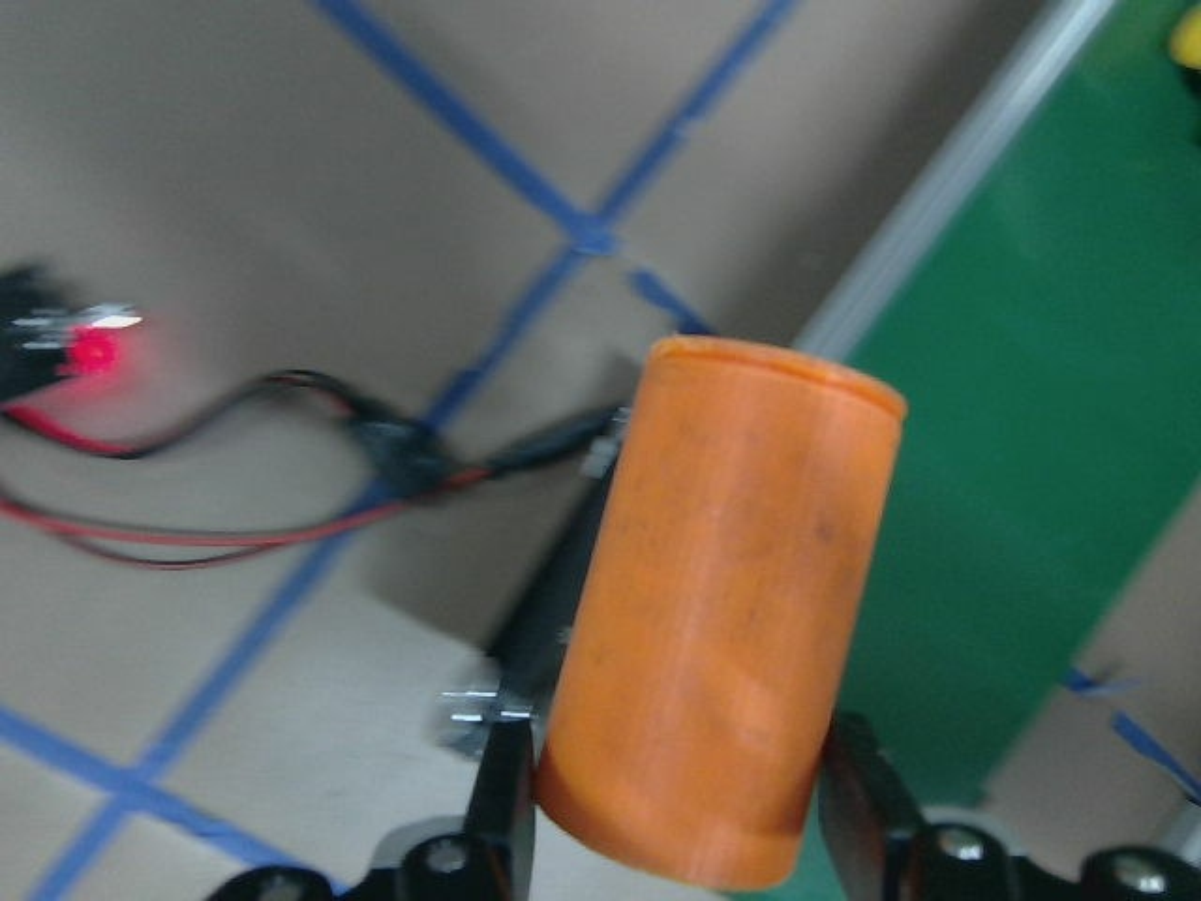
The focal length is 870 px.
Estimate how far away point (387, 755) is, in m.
0.32
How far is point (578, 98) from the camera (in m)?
0.30
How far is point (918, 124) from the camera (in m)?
0.34
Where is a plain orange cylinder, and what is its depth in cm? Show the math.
Position in the image: (725, 564)
Edges: (588, 579), (850, 645)
Size in the image = √((850 − 588)² + (645 − 579)²) = 270 px
Physical size ≈ 4.5 cm
Depth = focal length × physical size ÷ size in the image = 870 × 4.5 ÷ 270 = 14.5 cm
